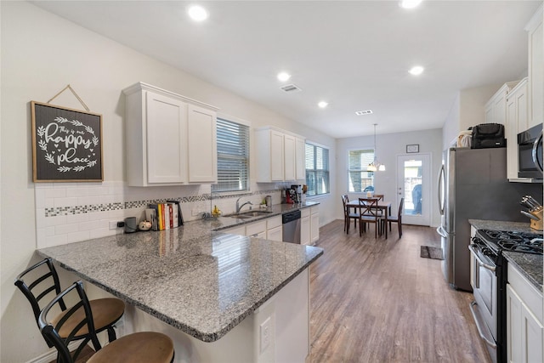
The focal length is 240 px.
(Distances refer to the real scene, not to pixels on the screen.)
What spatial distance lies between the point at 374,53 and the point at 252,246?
91.6 inches

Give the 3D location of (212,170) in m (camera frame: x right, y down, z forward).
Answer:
(-0.74, -0.14, 2.99)

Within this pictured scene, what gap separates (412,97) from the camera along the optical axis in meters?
3.97

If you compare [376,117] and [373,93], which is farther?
[376,117]

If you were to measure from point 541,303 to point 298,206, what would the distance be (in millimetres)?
3380

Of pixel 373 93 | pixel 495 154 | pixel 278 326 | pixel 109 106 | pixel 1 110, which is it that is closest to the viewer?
pixel 278 326

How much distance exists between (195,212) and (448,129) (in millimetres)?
5346

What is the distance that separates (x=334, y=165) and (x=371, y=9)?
20.3 feet

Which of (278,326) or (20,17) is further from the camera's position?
(20,17)

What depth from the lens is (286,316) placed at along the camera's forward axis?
143 cm

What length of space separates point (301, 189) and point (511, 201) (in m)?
3.13

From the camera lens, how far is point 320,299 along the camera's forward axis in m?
2.79

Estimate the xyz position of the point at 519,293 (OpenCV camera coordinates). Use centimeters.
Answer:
(151, 68, 148)

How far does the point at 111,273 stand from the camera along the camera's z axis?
1368 millimetres

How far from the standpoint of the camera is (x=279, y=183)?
4.84m

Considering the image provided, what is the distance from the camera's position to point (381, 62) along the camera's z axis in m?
2.76

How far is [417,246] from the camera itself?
4789 mm

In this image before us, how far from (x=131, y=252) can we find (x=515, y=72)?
4670mm

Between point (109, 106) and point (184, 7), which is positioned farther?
point (109, 106)

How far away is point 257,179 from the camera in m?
4.17

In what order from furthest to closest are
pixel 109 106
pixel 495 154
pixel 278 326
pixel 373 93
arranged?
pixel 373 93, pixel 495 154, pixel 109 106, pixel 278 326

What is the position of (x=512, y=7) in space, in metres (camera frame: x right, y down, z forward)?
(1.87, -1.35, 1.88)

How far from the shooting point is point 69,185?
201cm
